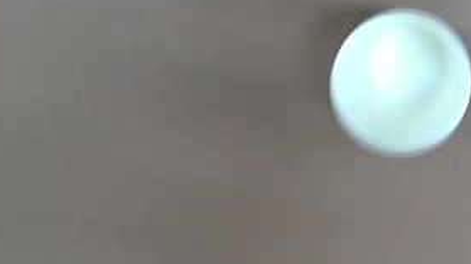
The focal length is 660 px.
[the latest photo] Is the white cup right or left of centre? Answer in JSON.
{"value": "right"}
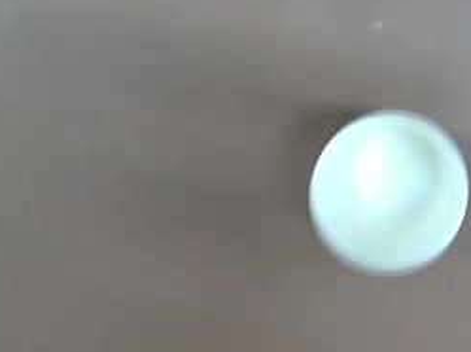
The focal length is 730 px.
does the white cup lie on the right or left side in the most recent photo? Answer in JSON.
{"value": "right"}
